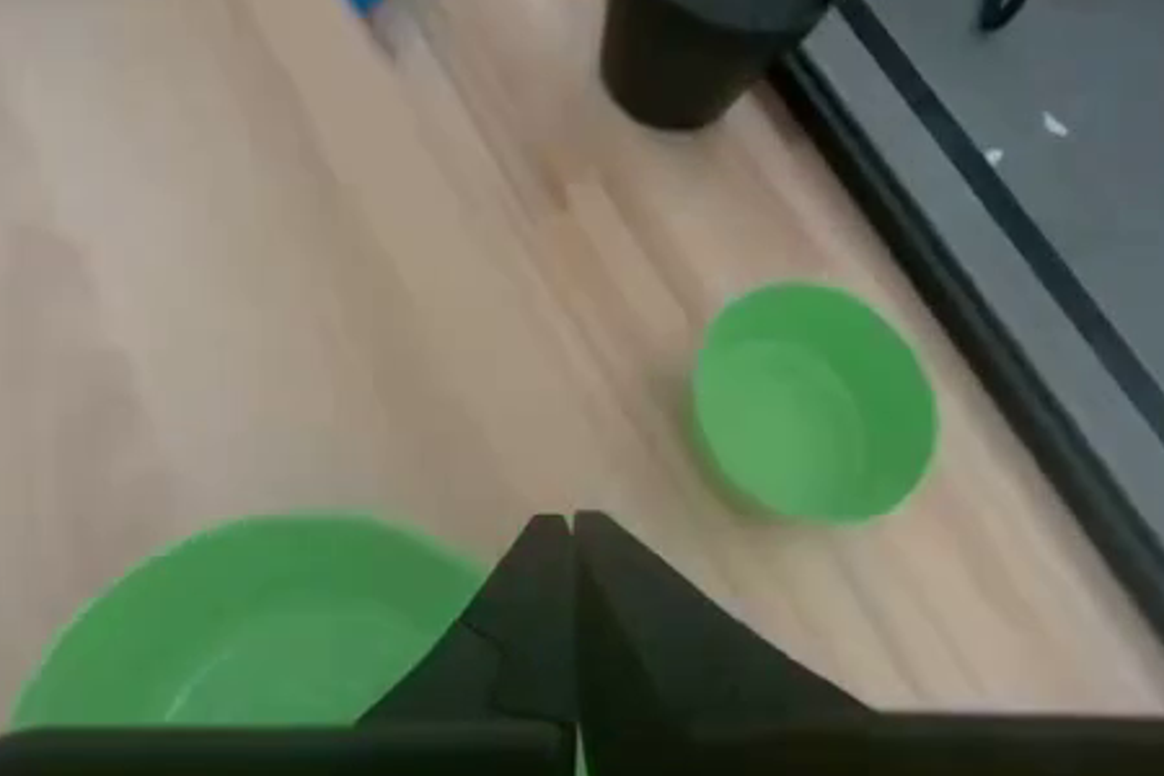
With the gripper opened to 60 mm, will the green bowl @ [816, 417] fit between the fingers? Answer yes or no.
no

